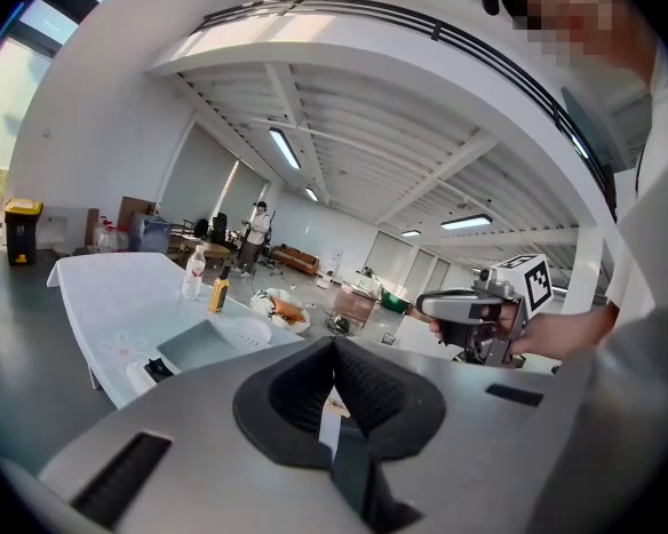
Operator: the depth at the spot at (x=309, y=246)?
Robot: I'd estimate 511.8cm.
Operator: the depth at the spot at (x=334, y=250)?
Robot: I'd estimate 508.9cm.
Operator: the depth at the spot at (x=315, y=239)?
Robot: I'd estimate 507.5cm.
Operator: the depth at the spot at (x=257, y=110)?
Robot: I'd estimate 189.6cm.
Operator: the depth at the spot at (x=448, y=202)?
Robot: I'd estimate 258.1cm.
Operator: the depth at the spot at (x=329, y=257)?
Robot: I'd estimate 512.0cm.
